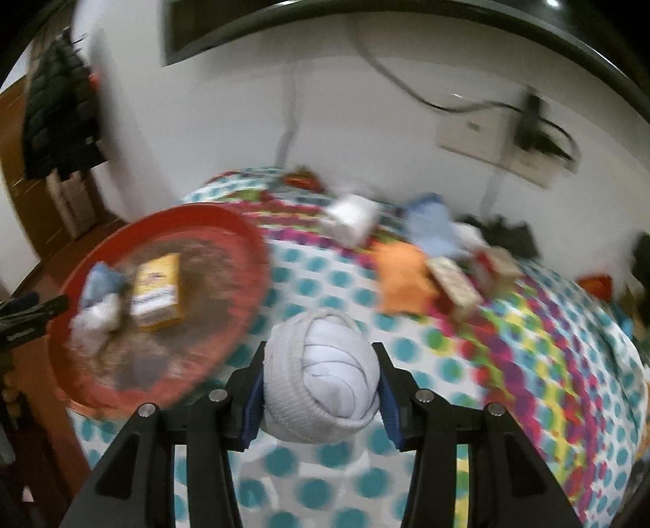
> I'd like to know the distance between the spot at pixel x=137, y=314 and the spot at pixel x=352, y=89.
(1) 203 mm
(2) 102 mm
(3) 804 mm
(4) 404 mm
4
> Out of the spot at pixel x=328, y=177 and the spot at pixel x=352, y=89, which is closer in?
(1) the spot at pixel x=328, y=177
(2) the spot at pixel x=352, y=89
2
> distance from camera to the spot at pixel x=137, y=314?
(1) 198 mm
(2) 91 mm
1
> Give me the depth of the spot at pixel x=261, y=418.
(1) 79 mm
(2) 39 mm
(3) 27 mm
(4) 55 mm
1
